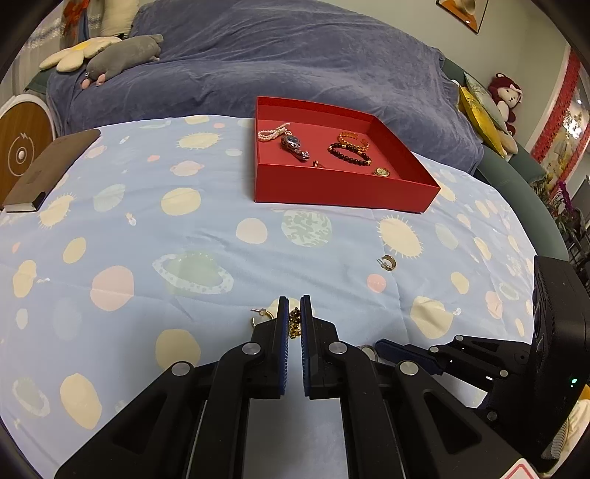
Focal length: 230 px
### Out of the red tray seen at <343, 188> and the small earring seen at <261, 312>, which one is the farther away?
the red tray

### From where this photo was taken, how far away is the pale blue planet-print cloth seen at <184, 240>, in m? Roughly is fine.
0.19 m

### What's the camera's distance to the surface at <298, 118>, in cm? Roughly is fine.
39 cm

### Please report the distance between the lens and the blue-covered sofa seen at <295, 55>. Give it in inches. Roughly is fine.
32 in

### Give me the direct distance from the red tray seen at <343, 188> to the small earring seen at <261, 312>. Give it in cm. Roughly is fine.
16 cm

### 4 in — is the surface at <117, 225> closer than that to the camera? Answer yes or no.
no

